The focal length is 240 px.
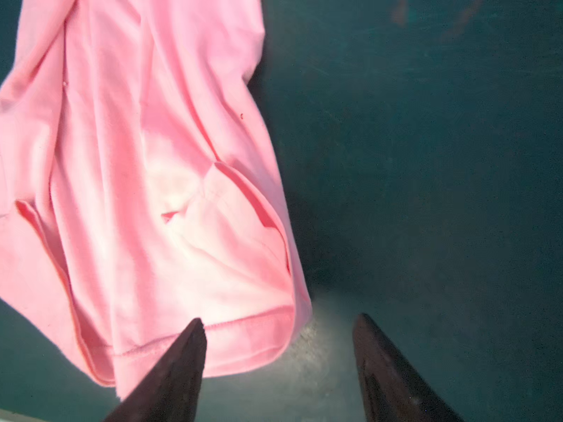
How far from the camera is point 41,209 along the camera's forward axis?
0.171 metres

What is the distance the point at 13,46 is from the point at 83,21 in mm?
72

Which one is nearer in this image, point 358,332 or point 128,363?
point 358,332

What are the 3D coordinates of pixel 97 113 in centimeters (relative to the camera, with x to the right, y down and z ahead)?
(-13.5, -6.7, 16.6)

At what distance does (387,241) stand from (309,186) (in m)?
0.066

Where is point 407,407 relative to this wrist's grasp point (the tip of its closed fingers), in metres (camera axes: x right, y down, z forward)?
(0.036, 0.000, -0.034)

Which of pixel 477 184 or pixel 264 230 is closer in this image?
pixel 264 230

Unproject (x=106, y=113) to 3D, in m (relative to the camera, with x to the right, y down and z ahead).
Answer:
(-0.128, -0.067, 0.166)

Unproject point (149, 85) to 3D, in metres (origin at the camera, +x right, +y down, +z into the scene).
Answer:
(-0.099, -0.088, 0.170)

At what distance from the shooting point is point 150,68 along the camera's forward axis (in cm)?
17.0

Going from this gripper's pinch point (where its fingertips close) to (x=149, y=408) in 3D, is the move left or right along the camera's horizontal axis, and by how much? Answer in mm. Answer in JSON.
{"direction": "left", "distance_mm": 28}

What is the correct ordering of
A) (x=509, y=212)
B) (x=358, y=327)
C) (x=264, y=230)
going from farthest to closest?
(x=509, y=212), (x=264, y=230), (x=358, y=327)

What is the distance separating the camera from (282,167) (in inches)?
6.98

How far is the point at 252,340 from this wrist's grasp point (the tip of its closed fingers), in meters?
0.081

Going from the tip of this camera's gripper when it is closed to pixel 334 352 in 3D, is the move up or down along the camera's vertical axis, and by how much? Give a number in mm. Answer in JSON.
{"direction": "down", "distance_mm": 47}

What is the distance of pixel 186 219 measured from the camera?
0.158m

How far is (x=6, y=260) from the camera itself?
175 mm

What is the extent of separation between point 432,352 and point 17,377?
1.016 feet

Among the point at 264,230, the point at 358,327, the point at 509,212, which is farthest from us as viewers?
the point at 509,212

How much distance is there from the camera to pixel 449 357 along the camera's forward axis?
171mm

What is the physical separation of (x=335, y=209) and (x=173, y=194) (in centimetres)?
11.8

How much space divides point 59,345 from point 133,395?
6.73 inches

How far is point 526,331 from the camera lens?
0.170 meters

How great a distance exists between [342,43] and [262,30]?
0.206 feet

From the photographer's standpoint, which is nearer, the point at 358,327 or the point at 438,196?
the point at 358,327

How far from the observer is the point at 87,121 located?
17.2cm

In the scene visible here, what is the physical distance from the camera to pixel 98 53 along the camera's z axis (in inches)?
6.57
